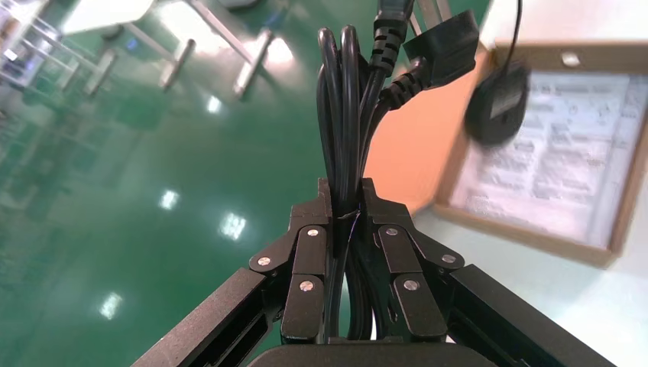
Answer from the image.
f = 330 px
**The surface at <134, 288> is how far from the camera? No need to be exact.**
1.7 m

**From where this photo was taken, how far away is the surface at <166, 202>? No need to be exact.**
1.8 m

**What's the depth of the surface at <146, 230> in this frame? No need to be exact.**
1.8 m

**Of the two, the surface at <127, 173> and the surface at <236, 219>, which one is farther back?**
the surface at <127, 173>

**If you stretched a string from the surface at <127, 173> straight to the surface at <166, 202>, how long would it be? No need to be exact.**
0.4 m

